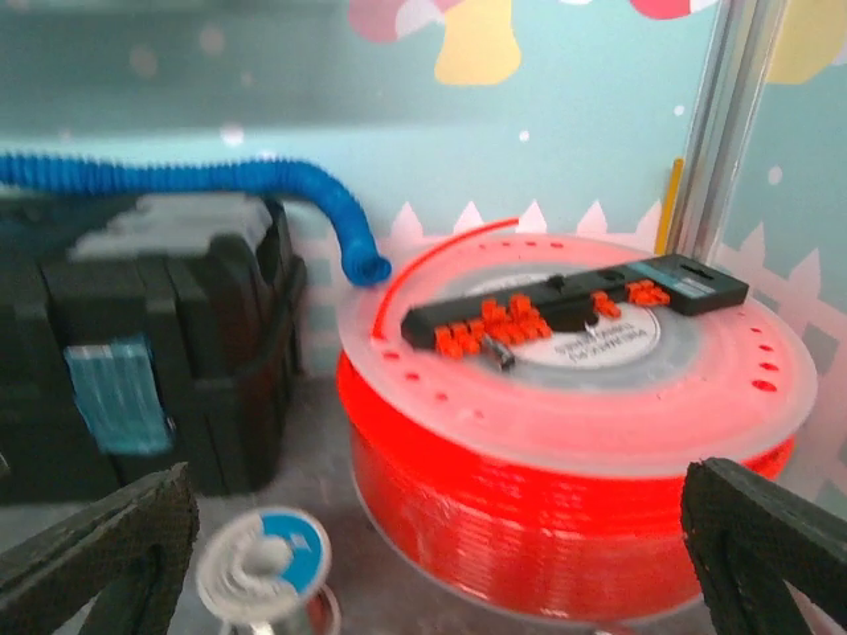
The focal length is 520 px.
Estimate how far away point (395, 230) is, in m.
0.472
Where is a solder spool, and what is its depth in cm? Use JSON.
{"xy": [262, 569], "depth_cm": 25.6}
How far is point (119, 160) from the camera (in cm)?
42.3
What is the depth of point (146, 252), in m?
0.279
